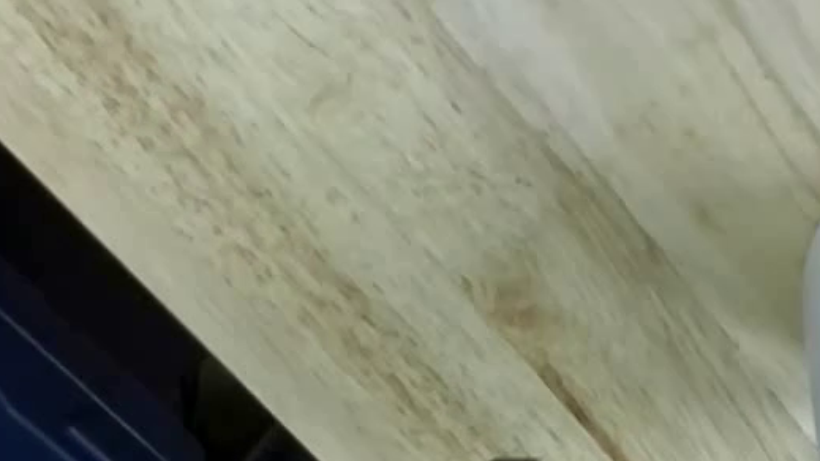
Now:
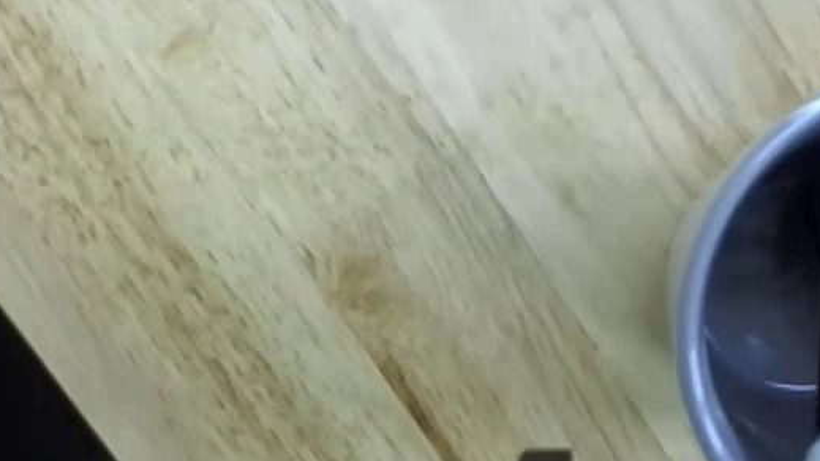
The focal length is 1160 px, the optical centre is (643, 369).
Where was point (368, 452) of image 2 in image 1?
[534, 444]
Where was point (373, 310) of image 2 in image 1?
[528, 325]
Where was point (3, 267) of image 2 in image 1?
[195, 307]
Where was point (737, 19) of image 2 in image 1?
out of view
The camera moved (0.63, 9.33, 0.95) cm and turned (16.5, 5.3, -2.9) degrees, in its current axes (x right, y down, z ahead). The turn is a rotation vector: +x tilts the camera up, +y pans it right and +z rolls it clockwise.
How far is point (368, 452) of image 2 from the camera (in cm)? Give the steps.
In image 1: (534, 444)
Lens distortion: small
Without the rotation = (534, 444) rotated by (-16.5, -5.3, 2.9) degrees = (400, 790)
Parallax in y = 790 − 452 = 338 px
Pixels from centre = 790 − 369 = 421 px
Depth = (focal length × move down − pixels from centre × move ahead) / parallax = (1160 × 9.33 − 421 × 0.95) / 338 = (10822.8 − 399.95) / 338 = 10422.85 / 338 = 30.8 cm
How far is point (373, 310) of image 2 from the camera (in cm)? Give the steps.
In image 1: (528, 325)
Lens distortion: small
Without the rotation = (528, 325) rotated by (-16.5, -5.3, 2.9) degrees = (406, 658)
Parallax in y = 658 − 310 = 348 px
Pixels from centre = 658 − 369 = 289 px
Depth = (focal length × move down − pixels from centre × move ahead) / parallax = (1160 × 9.33 − 289 × 0.95) / 348 = (10822.8 − 274.55) / 348 = 10548.25 / 348 = 30.3 cm
